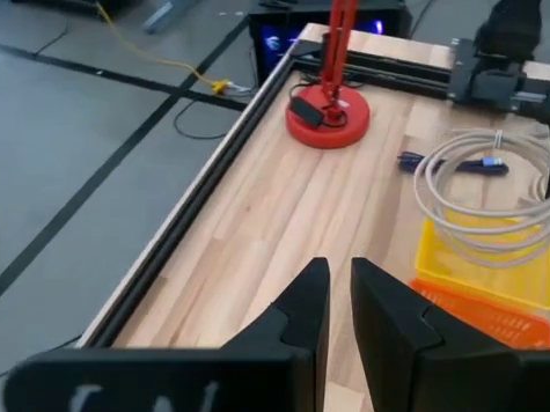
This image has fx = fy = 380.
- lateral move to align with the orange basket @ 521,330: Right 0.225 meters.
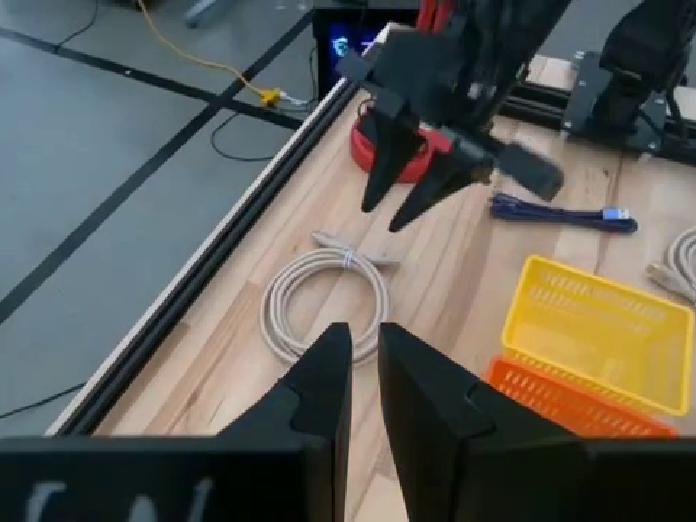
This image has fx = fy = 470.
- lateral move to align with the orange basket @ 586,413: Right 0.215 meters.
